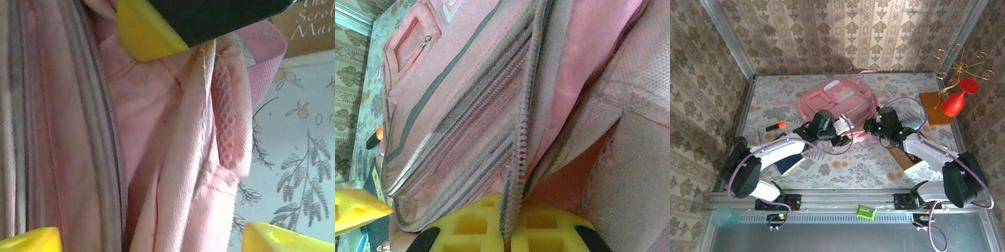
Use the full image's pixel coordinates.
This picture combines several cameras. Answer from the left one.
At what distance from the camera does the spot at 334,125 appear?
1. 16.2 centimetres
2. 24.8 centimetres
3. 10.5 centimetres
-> 2
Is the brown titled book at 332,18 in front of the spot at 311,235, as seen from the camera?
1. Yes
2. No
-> 2
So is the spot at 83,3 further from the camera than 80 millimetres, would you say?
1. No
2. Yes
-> 2
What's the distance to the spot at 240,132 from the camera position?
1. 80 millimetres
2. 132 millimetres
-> 2
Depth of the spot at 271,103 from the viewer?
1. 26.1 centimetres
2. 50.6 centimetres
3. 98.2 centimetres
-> 1
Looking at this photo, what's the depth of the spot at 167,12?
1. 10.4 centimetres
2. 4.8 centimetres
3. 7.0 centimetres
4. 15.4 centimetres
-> 1
